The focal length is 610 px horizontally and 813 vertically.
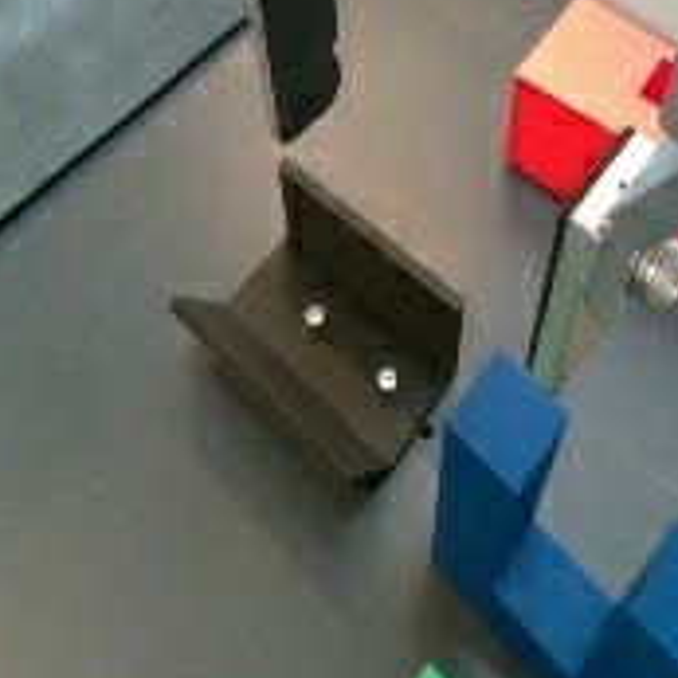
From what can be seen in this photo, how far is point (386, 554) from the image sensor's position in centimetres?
28.6

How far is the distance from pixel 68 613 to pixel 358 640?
0.133 metres

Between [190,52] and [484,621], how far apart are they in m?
0.357

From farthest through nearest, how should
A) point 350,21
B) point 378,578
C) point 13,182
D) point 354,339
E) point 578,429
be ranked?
point 350,21 > point 13,182 > point 354,339 > point 578,429 > point 378,578

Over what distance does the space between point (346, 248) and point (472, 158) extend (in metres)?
0.120

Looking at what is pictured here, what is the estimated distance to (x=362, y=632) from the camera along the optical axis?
27.1 centimetres

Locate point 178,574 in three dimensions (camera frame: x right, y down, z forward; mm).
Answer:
(-74, 82, 290)

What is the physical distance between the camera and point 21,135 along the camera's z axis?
1.321 feet

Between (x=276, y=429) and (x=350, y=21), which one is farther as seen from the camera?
(x=350, y=21)

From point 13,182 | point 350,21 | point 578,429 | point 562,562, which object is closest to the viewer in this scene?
point 562,562

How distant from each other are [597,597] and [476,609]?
0.055m

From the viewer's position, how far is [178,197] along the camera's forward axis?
400mm

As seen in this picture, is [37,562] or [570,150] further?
[570,150]

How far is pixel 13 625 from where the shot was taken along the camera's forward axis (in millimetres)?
287

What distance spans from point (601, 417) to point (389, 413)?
4.32 inches

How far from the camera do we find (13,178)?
0.399 metres

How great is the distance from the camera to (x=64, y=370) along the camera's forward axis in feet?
1.140

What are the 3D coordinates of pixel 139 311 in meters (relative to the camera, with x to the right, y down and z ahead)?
(-0.114, -0.012, 0.362)

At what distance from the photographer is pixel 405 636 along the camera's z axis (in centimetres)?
26.8

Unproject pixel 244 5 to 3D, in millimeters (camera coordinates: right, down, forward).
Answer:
(-71, -191, 474)

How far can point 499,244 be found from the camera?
362 millimetres

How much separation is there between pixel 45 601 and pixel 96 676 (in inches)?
1.55

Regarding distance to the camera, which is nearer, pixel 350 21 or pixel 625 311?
pixel 625 311
